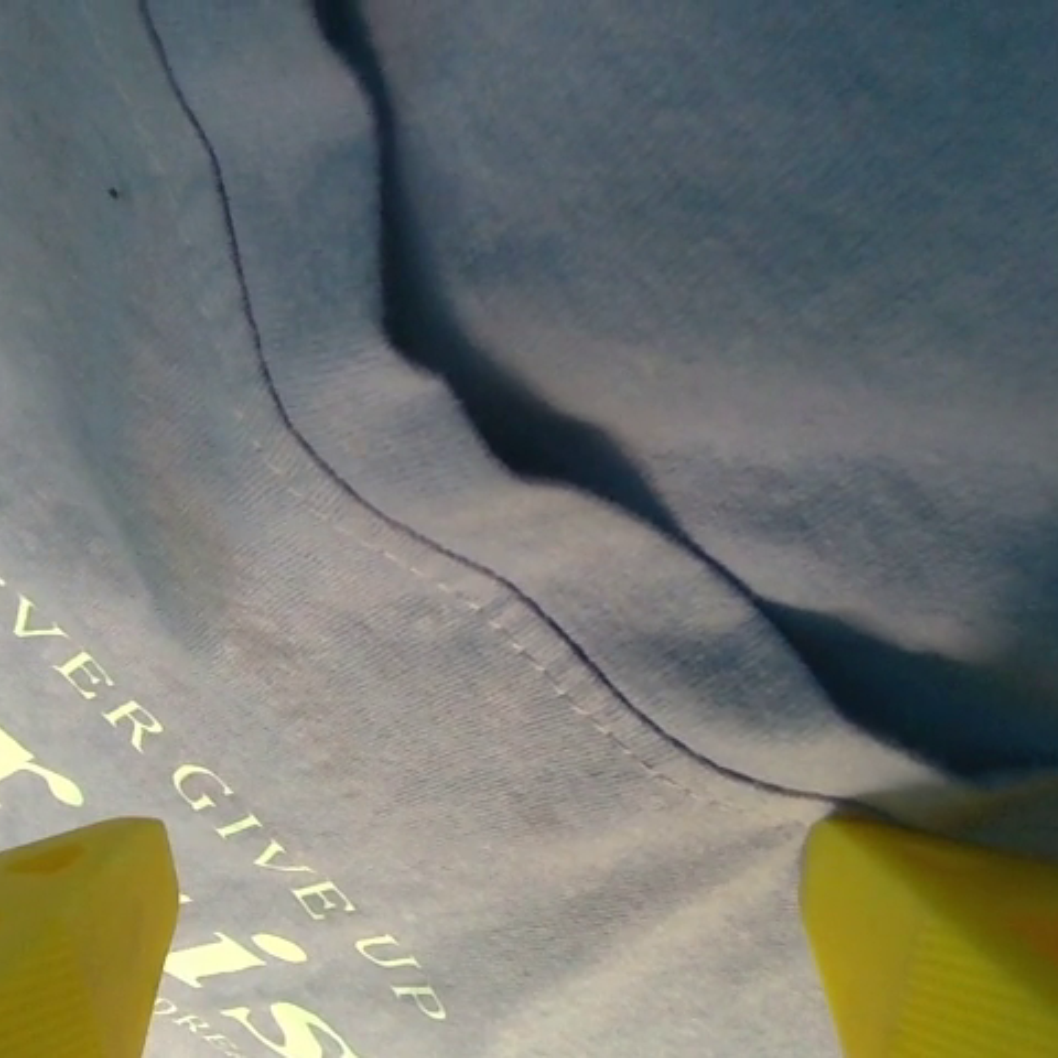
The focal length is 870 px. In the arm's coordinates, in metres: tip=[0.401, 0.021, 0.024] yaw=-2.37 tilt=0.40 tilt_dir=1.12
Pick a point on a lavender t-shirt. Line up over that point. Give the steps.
Lavender t-shirt: pixel (759, 245)
Where the gripper would land: (516, 795)
Gap right in the image: about 0.017 m
Gap up in the image: about 0.063 m
Image right, in the arm's axes = (cos(yaw), sin(yaw)) = (cos(-2.37), sin(-2.37)) = (-0.717, -0.697)
Image up, in the arm's axes = (-sin(yaw), cos(yaw)) = (0.697, -0.717)
Move = gap right * image right + gap up * image up = 0.017 * (-0.717, -0.697) + 0.063 * (0.697, -0.717) = (0.032, -0.057) m
New position = tip + move = (0.401, 0.021) + (0.032, -0.057) = (0.433, -0.036) m
Length of the move = sqrt(0.032^2 + (-0.057)^2) = 0.065 m
Already lined up (within 0.02 m)? 0.065 >= 0.02, so no
